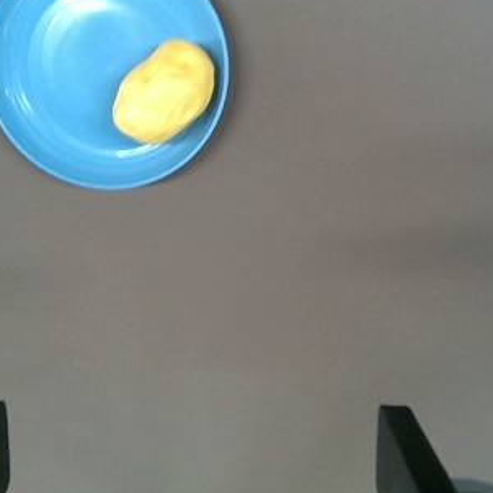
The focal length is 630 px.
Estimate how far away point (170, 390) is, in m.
0.611
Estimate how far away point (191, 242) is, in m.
0.569
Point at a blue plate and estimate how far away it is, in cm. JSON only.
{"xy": [90, 7], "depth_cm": 51.2}
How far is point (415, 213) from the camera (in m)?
0.559
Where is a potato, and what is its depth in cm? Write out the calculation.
Location: (165, 90)
Edges: (125, 133), (205, 53)
Span in pixels = √((205 - 125)² + (133 - 53)²) = 113 px
Physical span ≈ 8.8 cm
Distance = focal length × physical span / span in pixels = 630 × 8.8 / 113 = 49.1 cm
